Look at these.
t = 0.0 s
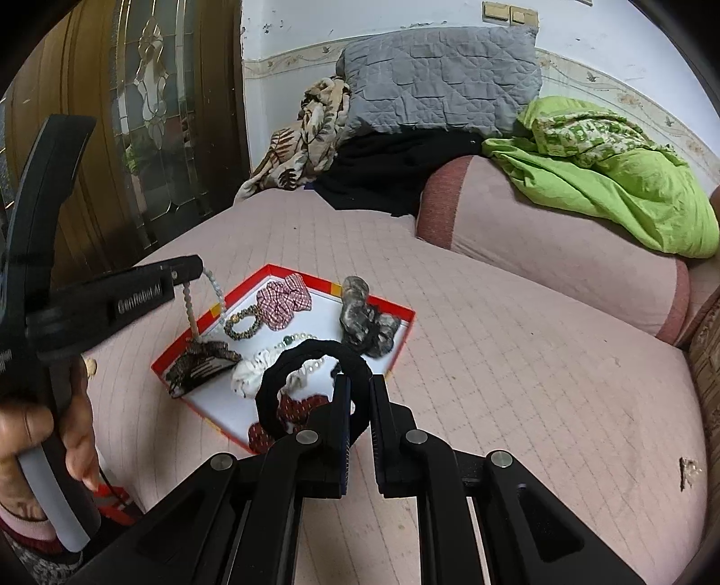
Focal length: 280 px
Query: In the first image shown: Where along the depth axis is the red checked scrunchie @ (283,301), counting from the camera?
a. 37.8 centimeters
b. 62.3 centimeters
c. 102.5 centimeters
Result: a.
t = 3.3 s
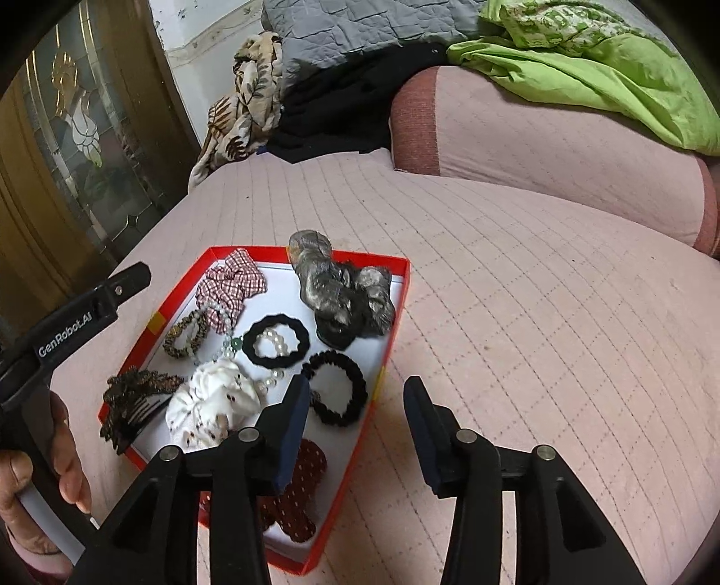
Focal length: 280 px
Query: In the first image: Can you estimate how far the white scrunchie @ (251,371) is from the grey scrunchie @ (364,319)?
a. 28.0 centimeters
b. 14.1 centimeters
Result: b.
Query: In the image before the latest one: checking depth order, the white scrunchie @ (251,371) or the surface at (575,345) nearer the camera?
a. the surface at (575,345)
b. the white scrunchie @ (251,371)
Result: b.
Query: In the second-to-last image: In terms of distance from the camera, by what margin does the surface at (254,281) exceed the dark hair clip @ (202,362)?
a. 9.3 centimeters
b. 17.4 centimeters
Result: b.
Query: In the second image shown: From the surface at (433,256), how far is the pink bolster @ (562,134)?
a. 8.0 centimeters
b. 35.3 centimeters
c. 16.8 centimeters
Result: b.
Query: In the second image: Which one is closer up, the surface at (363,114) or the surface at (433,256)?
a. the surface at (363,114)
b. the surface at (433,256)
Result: b.
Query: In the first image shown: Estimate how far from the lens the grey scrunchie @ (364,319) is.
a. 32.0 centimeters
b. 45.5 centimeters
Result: a.
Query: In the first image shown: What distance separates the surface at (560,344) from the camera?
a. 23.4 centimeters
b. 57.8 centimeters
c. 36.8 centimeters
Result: c.
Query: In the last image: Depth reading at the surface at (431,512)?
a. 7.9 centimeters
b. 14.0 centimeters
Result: b.
